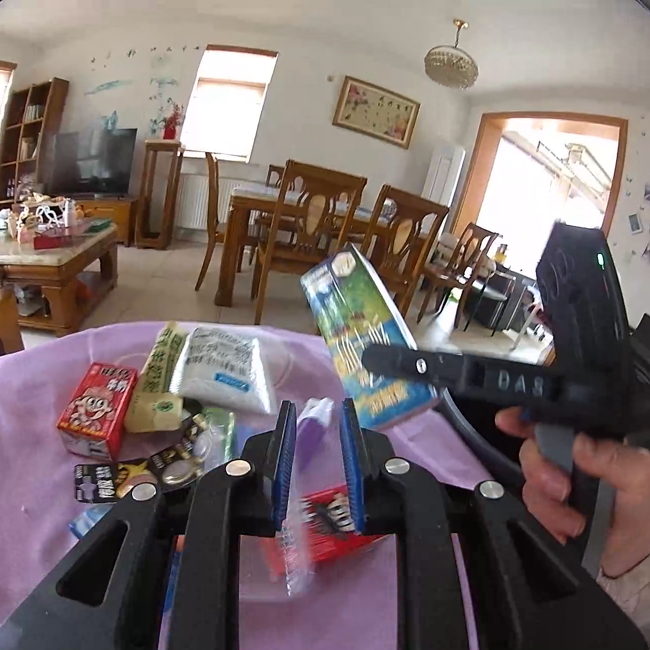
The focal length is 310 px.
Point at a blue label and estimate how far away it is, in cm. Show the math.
Position in the image: (220, 378)
Opposite edges: (214, 374), (249, 389)
Apparent span = √((249 − 214)² + (389 − 374)²) = 38 px
Physical span ≈ 3.5 cm
Distance = focal length × physical span ÷ apparent span = 310 × 3.5 ÷ 38 = 28.6 cm
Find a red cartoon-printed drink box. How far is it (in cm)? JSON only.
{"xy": [90, 423], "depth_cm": 17.9}
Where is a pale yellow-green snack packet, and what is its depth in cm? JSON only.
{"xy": [154, 409], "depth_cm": 22.0}
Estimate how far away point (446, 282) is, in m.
2.592
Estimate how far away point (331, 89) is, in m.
2.679
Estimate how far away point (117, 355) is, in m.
0.292
